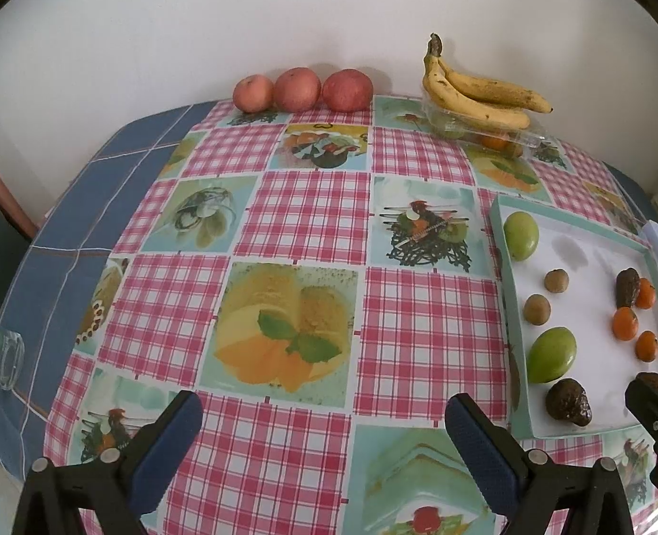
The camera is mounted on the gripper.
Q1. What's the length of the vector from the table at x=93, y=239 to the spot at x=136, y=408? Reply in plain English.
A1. The estimated distance from the spot at x=136, y=408 to the table at x=93, y=239 is 10 in.

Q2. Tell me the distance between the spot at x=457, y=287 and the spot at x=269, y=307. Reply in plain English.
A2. distance from the spot at x=457, y=287 to the spot at x=269, y=307 is roughly 6 in

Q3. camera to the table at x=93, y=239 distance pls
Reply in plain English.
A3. The table at x=93, y=239 has a depth from the camera of 12 in.

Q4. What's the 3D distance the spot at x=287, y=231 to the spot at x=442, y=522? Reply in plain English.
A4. Measured point to point, the spot at x=287, y=231 and the spot at x=442, y=522 are 11 in apart.

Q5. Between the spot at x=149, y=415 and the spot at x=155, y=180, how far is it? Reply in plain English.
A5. The spot at x=155, y=180 and the spot at x=149, y=415 sit about 12 in from each other.

